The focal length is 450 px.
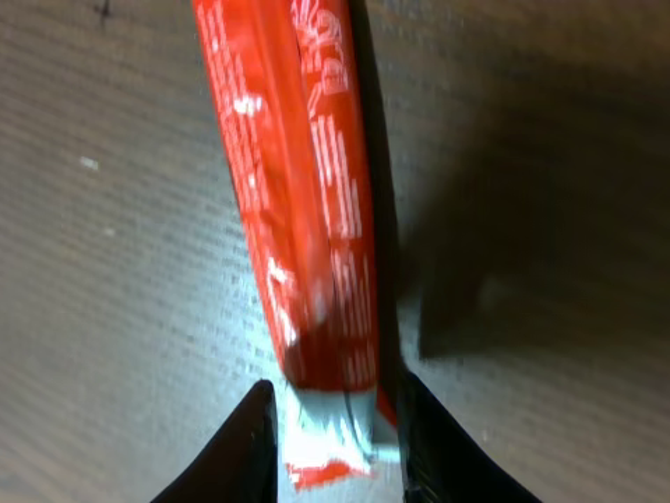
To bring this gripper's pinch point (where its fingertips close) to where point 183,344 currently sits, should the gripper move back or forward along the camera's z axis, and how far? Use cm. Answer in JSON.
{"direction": "forward", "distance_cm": 2.7}

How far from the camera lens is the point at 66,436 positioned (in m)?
0.15

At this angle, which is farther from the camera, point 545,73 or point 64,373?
point 64,373

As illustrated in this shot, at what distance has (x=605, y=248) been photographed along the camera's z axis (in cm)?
9.0

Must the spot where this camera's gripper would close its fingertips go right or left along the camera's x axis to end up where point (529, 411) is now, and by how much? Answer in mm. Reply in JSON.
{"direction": "right", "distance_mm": 47}

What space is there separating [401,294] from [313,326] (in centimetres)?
2.2

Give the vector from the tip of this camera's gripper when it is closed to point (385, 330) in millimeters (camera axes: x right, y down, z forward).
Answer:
(14, -16, 11)

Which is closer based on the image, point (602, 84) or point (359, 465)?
point (602, 84)

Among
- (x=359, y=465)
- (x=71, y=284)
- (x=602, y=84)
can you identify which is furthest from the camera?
(x=71, y=284)

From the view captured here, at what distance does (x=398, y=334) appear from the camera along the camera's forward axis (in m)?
0.11

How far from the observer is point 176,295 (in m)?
0.12

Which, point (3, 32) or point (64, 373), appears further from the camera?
point (64, 373)

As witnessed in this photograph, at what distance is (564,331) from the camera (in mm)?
97

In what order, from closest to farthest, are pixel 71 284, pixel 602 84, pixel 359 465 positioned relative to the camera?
pixel 602 84 < pixel 359 465 < pixel 71 284

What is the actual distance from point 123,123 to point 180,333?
55 millimetres

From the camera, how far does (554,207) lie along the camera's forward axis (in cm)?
9.0

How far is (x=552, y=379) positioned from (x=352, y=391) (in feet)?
0.14

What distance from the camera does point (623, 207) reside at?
0.09 m

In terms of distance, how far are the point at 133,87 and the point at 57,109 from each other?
0.076ft

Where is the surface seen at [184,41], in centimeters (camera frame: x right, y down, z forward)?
(-3.2, -4.5, 9.7)

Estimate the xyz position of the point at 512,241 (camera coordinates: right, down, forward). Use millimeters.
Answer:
(36, -2, 93)

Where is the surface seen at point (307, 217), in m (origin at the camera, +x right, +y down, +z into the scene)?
(-0.005, -0.007, 0.091)

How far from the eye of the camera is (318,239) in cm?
9.1

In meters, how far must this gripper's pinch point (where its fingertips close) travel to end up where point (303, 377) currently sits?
0.009

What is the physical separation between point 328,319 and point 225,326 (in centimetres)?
3.6

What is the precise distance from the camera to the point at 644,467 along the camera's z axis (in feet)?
0.33
